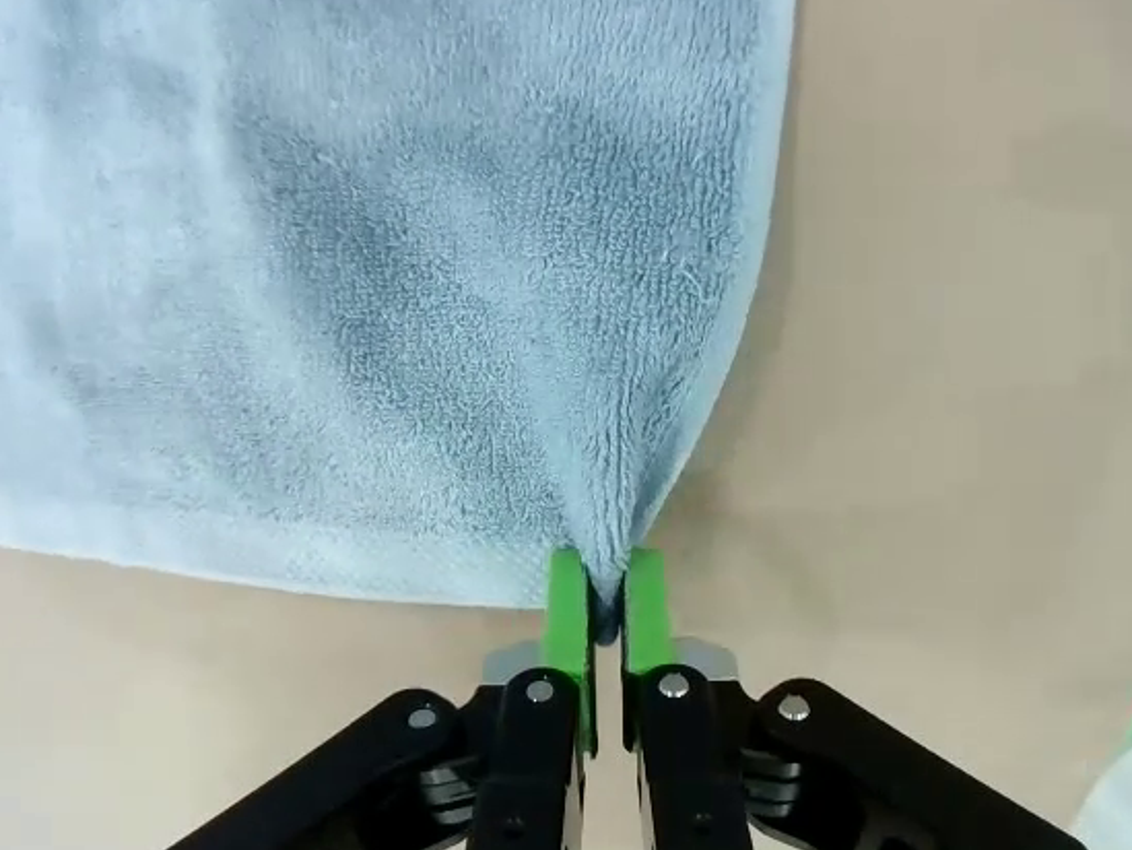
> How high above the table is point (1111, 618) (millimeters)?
0 millimeters.
